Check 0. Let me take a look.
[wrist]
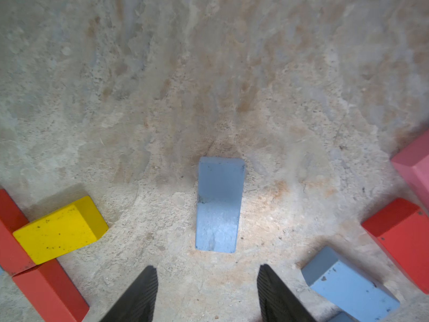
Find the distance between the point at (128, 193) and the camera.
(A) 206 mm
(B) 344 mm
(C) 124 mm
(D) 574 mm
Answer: C
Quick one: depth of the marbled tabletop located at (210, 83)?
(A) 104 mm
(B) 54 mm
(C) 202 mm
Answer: A
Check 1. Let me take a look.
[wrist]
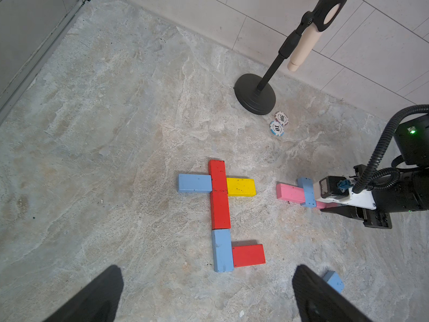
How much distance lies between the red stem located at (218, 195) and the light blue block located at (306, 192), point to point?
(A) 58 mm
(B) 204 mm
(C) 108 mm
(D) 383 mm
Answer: B
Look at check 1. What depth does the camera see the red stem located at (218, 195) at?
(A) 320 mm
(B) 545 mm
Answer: A
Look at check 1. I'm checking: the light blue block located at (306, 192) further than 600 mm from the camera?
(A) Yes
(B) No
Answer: B
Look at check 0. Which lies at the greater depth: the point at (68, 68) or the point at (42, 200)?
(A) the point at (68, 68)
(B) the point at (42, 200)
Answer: B
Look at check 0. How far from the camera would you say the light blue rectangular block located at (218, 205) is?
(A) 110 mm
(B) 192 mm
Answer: A
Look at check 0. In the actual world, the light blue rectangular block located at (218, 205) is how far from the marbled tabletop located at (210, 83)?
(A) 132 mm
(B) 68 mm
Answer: B
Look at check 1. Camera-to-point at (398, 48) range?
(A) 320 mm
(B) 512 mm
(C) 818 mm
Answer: B
